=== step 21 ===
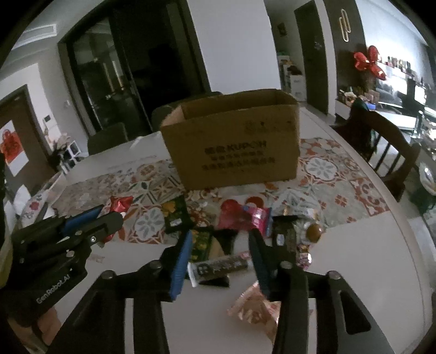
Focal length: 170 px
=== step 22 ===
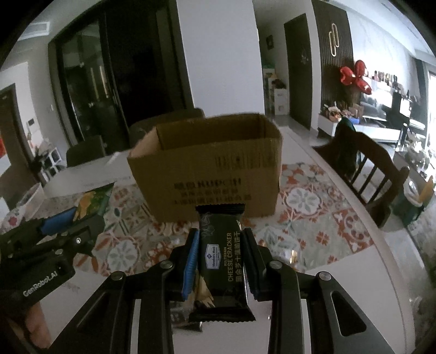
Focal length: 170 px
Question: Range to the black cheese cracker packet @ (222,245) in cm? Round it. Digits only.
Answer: 11

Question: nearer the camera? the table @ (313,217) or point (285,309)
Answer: point (285,309)

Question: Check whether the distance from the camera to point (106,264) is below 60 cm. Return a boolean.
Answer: True

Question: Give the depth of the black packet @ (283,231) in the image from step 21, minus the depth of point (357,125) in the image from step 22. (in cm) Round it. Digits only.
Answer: -145

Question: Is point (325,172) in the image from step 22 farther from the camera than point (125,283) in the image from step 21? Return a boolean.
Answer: True

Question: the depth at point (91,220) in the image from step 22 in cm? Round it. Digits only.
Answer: 11

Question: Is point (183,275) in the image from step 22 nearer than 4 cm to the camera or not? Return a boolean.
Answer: False

